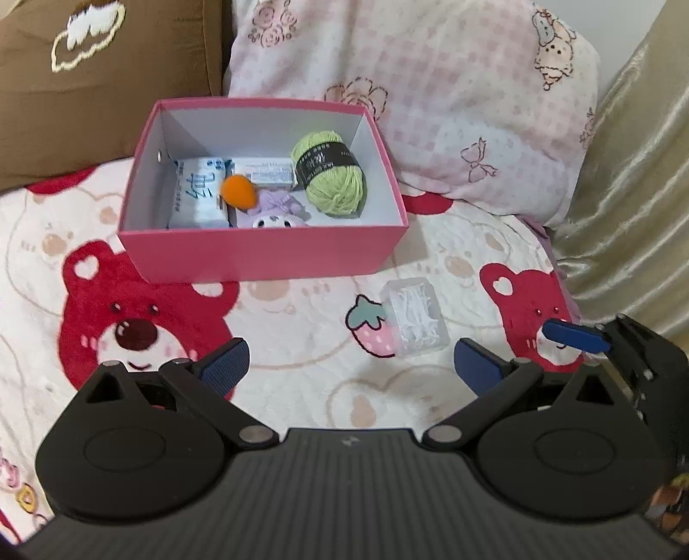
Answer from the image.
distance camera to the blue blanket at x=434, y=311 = not found
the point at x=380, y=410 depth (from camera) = 32.0 centimeters
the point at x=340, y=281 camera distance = 39.1 centimeters
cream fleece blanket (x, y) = x=301, y=387
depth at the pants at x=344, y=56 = not in the image
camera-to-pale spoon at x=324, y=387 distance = not in frame
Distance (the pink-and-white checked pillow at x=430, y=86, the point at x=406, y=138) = 8.9 centimeters
